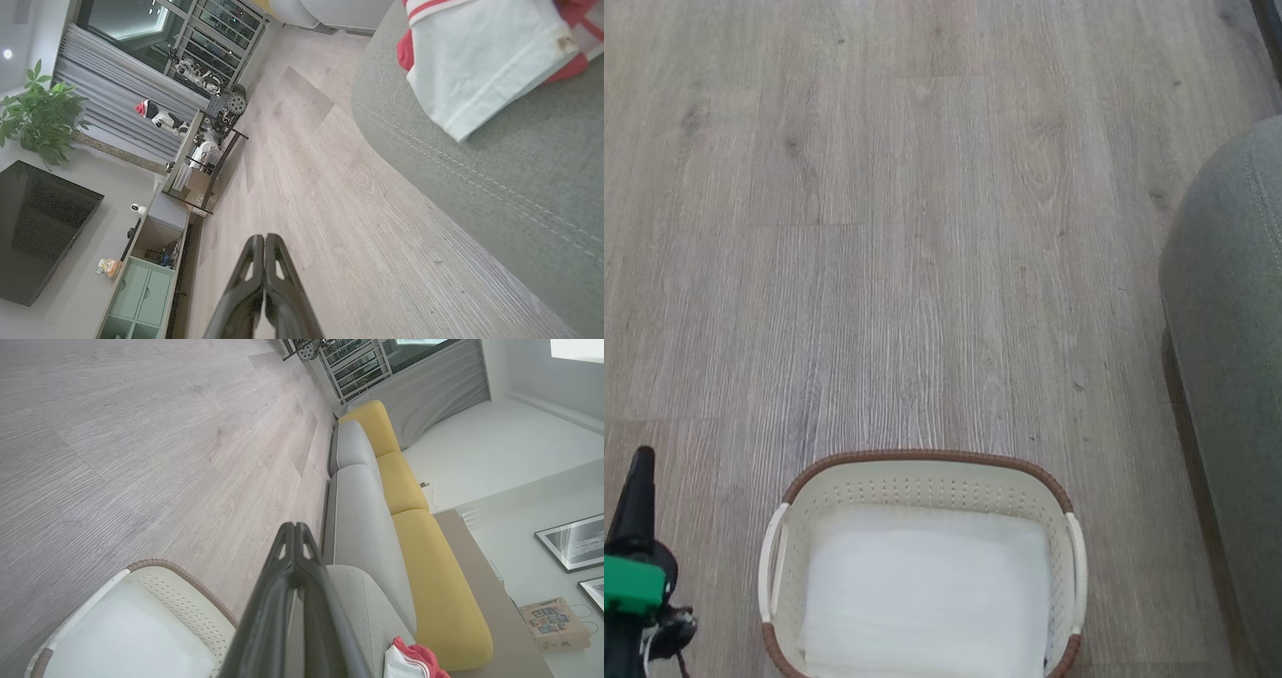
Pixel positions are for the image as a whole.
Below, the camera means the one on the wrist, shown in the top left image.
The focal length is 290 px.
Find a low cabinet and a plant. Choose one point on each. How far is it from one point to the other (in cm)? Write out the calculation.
Low cabinet: pixel (135, 296), depth ~ 174.7 cm
Plant: pixel (40, 119), depth ~ 271.2 cm
Difference across the image ~ 190.4 cm
Depth difference = 271.2 - 174.7 = 96.5 cm
Total distance = sqrt(difference across the image**2 + depth difference**2) = sqrt(190.4**2 + 96.5**2) = 213.5 cm
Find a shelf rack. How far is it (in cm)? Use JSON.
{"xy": [205, 150], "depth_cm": 310.1}
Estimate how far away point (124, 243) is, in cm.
235.3
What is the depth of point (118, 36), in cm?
348.9
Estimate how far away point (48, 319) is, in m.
1.671
